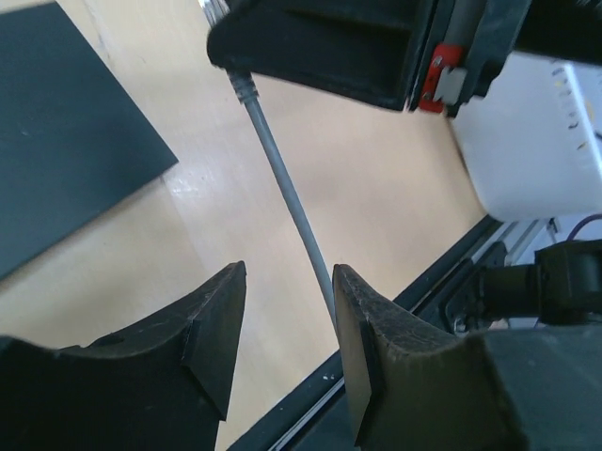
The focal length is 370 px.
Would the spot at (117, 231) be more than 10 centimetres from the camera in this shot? yes
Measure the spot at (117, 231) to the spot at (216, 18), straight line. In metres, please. about 0.129 metres
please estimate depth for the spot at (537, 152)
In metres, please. about 0.411 metres
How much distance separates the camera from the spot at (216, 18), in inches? about 5.4 inches
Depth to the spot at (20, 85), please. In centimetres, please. about 16.8 centimetres
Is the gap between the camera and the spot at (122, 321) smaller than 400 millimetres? yes
